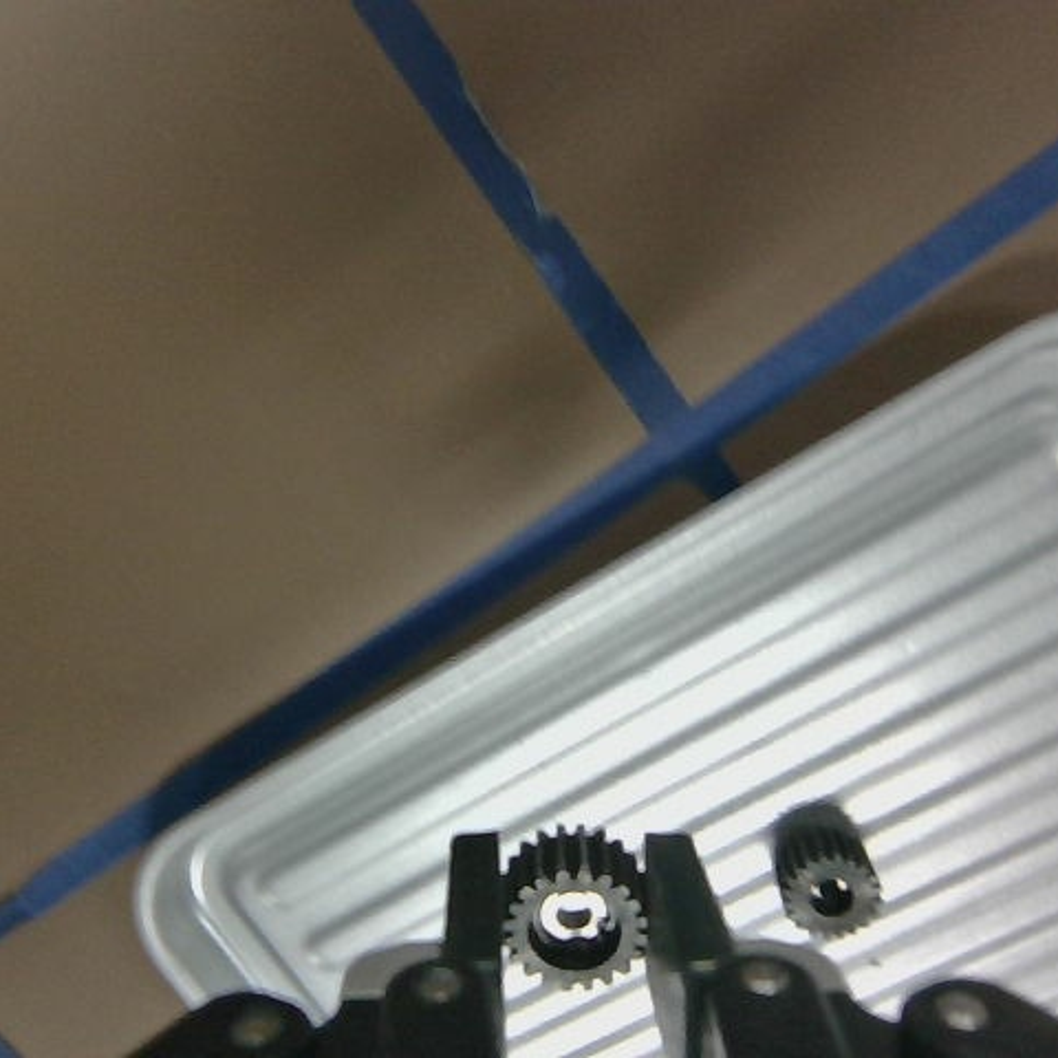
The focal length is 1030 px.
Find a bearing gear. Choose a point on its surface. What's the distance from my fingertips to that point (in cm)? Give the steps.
Where the fingertips would meet: pixel (571, 898), depth ≈ 16.0 cm
Bearing gear: pixel (576, 924), depth ≈ 14.8 cm
Forward = object depth − fingertip depth = 14.8 − 16.0 = -1.2 cm
Right of the fingertips ≈ 0.0 cm
Down from the fingertips ≈ 0.0 cm
Distance = √(forward² + right² + down²) = √((-1.2)² + 0.0² + 0.0²) = 1.2 cm
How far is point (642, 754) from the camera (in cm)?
23.0
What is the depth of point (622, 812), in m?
0.234
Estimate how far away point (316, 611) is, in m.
0.230
